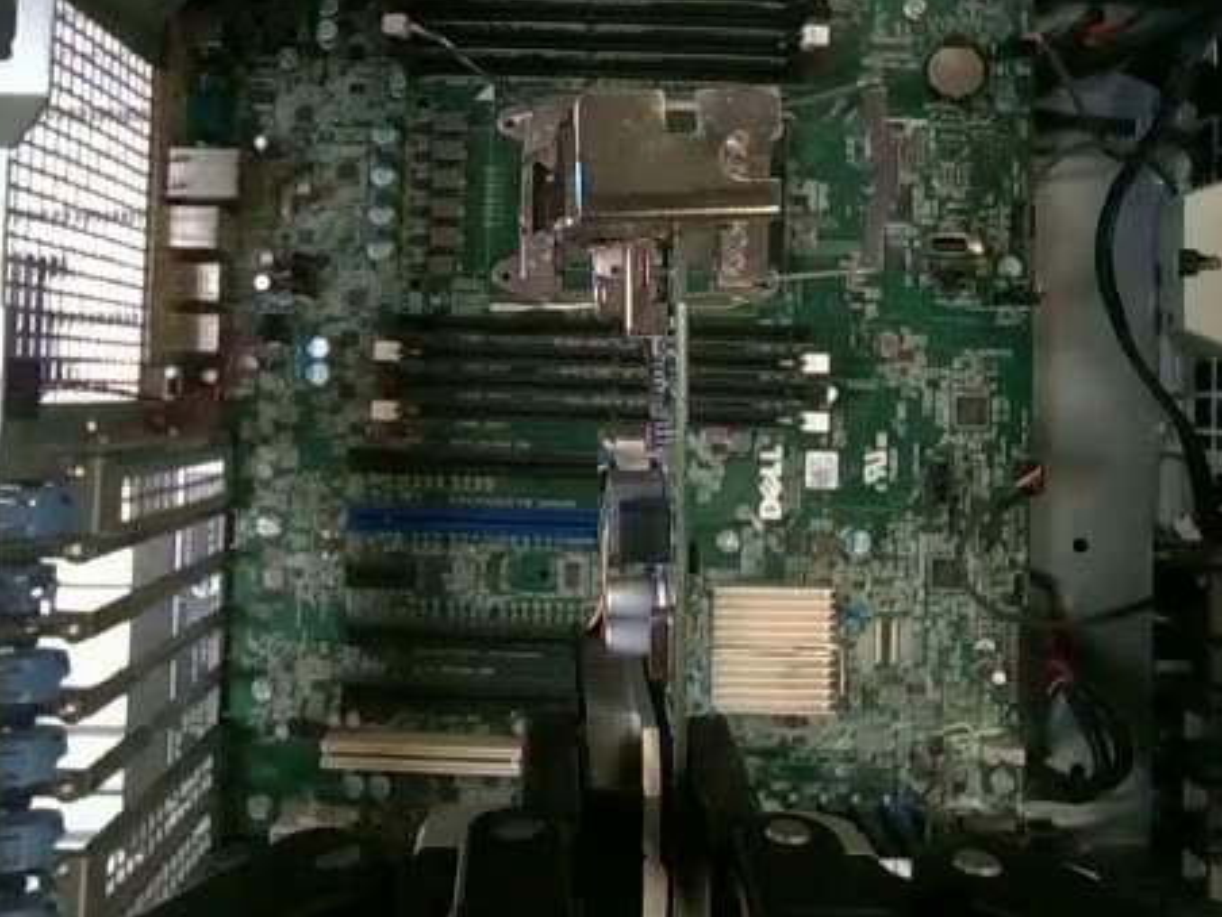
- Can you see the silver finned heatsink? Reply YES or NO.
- YES
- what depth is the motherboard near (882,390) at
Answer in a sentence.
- The camera is 38.4 centimetres from the motherboard near (882,390).
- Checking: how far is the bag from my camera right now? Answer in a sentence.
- I can't tell, because I don't see any bag.
